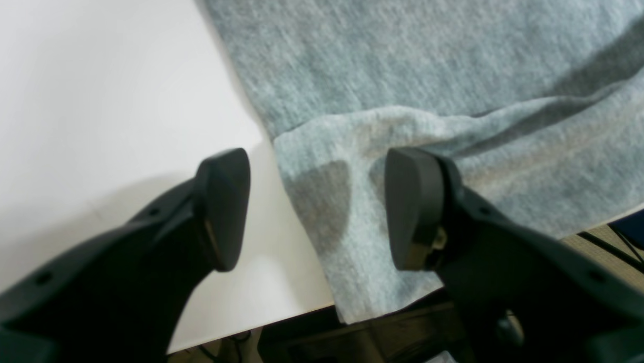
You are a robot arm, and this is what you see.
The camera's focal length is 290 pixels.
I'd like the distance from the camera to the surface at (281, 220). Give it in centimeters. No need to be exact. 15
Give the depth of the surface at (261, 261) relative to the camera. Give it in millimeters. 154
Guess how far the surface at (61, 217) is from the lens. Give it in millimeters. 166
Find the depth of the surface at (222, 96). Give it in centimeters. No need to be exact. 13
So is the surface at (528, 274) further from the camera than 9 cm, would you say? no
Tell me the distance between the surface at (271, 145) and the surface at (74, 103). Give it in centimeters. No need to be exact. 10
